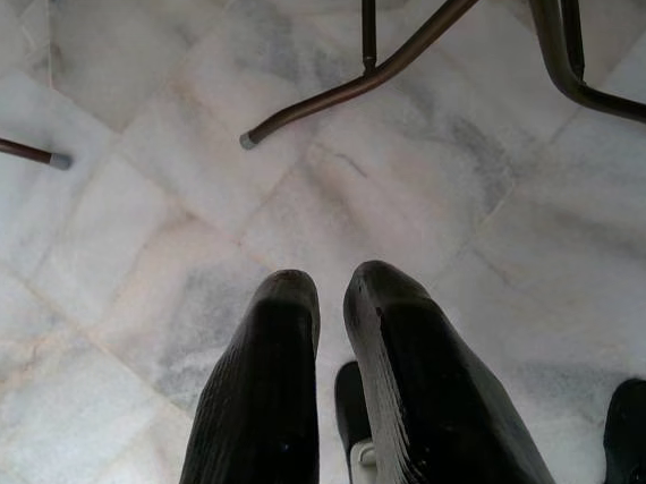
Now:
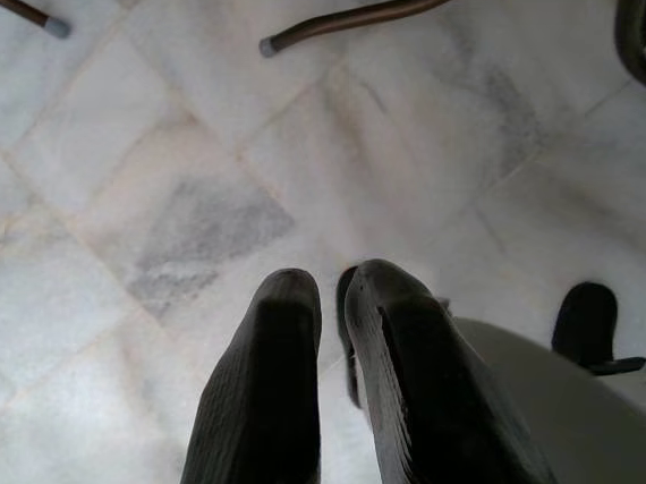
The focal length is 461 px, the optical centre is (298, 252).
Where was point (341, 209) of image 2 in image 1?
[343, 272]
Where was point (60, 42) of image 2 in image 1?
[64, 173]
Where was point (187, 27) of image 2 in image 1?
[174, 138]
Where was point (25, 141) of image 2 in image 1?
[43, 265]
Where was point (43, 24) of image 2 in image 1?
[48, 161]
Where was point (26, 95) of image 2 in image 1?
[40, 225]
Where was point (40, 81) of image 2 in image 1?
[50, 209]
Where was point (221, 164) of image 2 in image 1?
[224, 253]
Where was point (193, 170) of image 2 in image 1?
[199, 263]
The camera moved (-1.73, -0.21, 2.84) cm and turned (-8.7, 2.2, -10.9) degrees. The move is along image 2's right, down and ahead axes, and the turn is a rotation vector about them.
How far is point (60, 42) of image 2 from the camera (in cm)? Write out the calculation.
Match in image 1: (64, 173)
Lens distortion: small
Without the rotation = (64, 173) rotated by (8.7, -2.2, 10.9) degrees = (57, 48)
Disparity in y = 48 - 42 = 6 px, too small to triangulate
Depth by eye ≈ 69.5 cm
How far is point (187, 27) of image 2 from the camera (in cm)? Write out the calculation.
Match in image 1: (174, 138)
Lens distortion: small
Without the rotation = (174, 138) rotated by (8.7, -2.2, 10.9) degrees = (180, 34)
Disparity in x = 180 - 187 = -7 px, too small to triangulate
Depth by eye ≈ 68.0 cm
